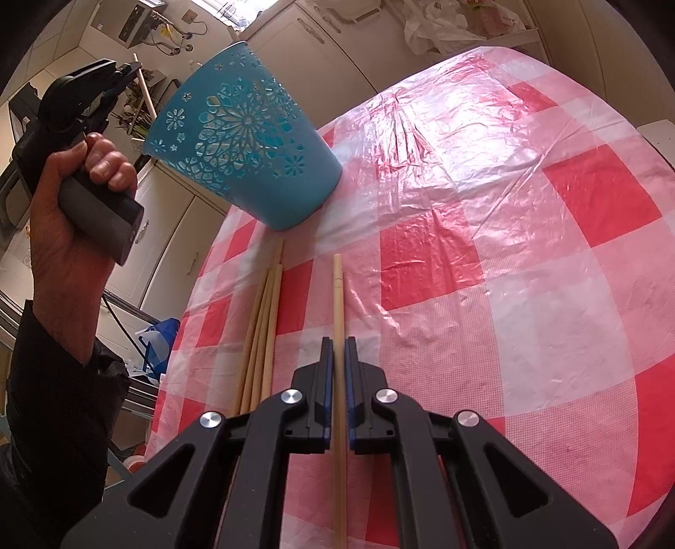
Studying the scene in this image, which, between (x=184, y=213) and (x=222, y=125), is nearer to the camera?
(x=222, y=125)

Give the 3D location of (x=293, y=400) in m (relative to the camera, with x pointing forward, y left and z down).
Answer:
(0.077, 0.015, 0.038)

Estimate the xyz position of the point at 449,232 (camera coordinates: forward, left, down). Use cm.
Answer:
(12.6, -5.7, -2.6)

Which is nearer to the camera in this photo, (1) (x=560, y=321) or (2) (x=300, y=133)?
(1) (x=560, y=321)

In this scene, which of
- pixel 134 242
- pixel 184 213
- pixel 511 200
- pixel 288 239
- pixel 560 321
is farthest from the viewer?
pixel 184 213

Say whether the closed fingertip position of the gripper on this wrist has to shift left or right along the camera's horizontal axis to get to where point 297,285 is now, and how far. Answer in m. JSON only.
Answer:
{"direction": "left", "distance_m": 0.031}

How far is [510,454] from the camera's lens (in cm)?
4.8

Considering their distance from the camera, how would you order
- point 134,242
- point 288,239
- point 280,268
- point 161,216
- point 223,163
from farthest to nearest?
point 161,216 > point 134,242 > point 288,239 > point 280,268 > point 223,163

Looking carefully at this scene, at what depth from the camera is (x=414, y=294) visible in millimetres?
123

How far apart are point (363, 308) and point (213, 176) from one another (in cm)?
15.6

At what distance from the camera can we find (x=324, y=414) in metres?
0.076

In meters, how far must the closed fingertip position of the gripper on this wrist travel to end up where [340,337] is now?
0.009

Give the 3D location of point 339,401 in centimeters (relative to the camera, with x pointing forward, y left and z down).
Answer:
(11.4, 0.0, 5.6)

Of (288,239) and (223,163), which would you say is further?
(288,239)

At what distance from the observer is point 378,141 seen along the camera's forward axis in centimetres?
21.9

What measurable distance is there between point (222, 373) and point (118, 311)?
1.082 metres

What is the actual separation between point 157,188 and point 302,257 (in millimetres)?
1398

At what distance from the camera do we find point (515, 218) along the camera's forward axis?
10.2 centimetres

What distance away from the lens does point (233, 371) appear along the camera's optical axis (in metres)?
0.187

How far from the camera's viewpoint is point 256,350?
17.6 cm

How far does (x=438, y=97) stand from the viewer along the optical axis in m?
0.194

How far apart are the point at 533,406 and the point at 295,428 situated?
81mm

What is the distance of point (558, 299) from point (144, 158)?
190.5cm

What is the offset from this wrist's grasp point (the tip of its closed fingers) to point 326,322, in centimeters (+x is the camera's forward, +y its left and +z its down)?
(2.2, 0.9, -1.4)

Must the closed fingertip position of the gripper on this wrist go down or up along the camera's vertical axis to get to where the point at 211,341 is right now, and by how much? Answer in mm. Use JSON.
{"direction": "down", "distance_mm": 22}

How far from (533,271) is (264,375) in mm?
161

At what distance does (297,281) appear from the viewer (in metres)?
0.190
